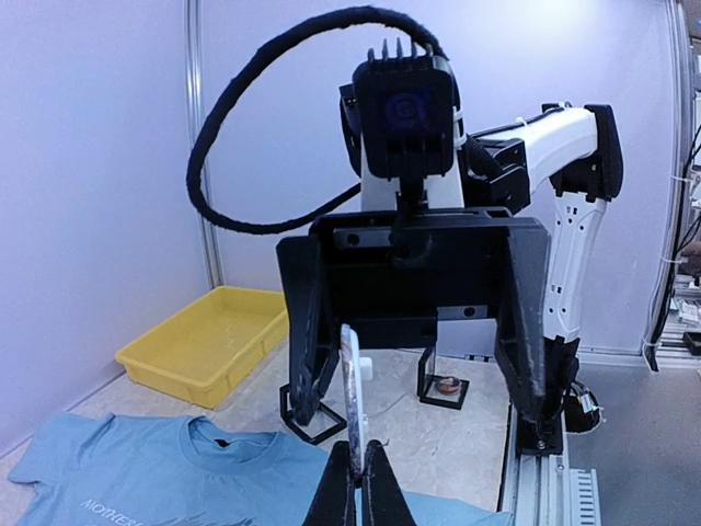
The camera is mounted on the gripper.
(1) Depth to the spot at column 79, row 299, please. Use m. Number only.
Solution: 0.598
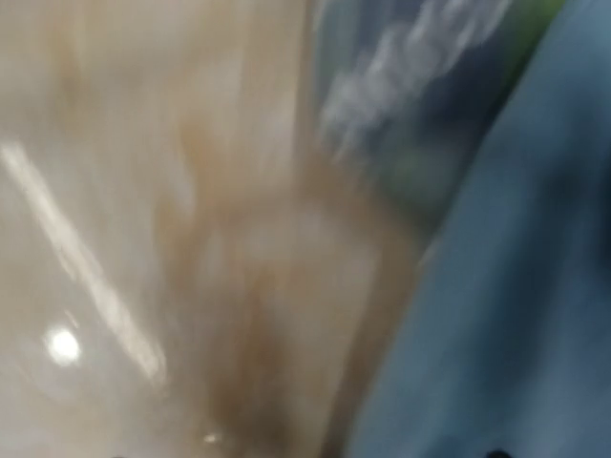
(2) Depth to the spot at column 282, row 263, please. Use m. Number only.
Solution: 0.132
